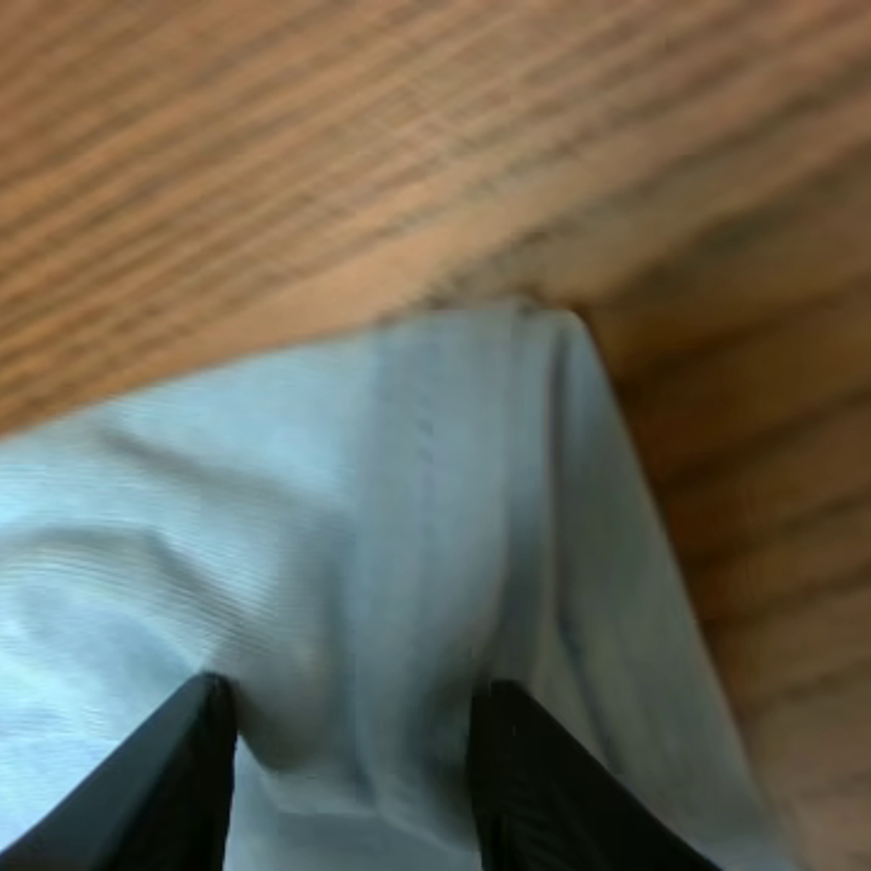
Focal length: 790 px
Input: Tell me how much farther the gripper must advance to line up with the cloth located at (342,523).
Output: 1.5 cm.
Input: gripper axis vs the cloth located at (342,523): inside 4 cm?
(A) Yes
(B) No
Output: A
